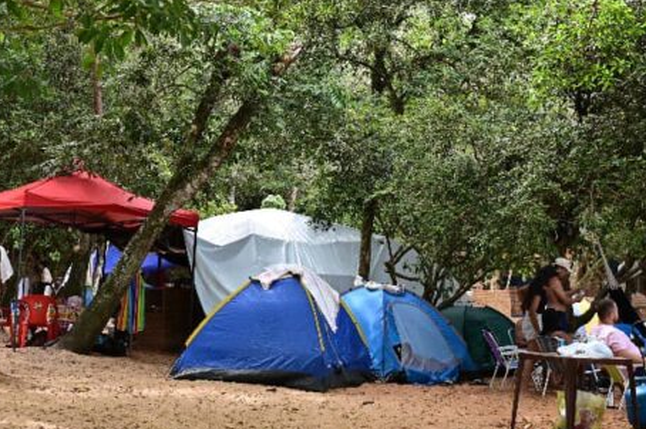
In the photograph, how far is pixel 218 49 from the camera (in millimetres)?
12983

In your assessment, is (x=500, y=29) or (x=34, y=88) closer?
(x=34, y=88)

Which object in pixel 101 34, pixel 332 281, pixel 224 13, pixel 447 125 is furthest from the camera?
pixel 332 281

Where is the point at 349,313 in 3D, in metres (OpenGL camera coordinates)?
(0.31, -1.20, -13.91)

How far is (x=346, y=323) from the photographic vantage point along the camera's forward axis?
13916 millimetres

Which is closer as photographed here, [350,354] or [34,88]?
[34,88]

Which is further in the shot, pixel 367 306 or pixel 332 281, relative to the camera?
pixel 332 281

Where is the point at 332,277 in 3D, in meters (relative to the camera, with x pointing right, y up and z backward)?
(0.13, -0.97, -17.52)

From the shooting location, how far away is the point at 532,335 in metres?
12.5

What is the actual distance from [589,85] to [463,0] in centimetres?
238

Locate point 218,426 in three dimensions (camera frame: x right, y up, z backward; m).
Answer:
(-0.84, -1.69, -9.02)

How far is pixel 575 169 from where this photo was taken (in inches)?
527

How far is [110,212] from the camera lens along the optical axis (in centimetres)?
1391

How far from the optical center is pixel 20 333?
14624 mm

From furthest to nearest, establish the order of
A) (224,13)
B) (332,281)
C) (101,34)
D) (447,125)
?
(332,281)
(447,125)
(224,13)
(101,34)

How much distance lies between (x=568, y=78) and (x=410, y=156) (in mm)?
2525

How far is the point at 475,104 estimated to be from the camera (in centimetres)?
1483

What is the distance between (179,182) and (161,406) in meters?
4.54

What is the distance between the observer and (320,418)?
1008 centimetres

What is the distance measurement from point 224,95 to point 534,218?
4.02m

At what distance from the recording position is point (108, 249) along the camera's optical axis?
1908 cm

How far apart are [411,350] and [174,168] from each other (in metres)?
3.93

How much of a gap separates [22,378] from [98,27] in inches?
244
